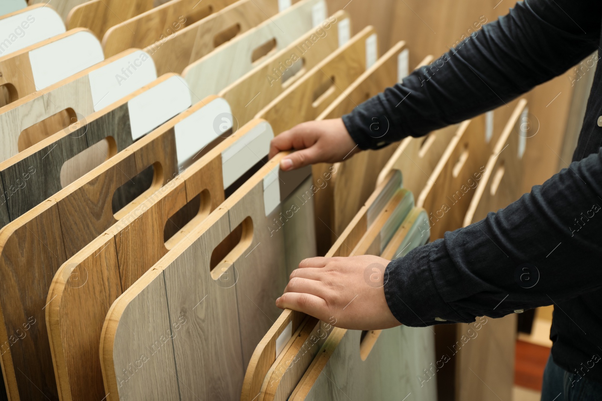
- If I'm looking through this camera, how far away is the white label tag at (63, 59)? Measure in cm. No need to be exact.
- 155 centimeters
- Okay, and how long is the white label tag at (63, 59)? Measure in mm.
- 140 millimeters
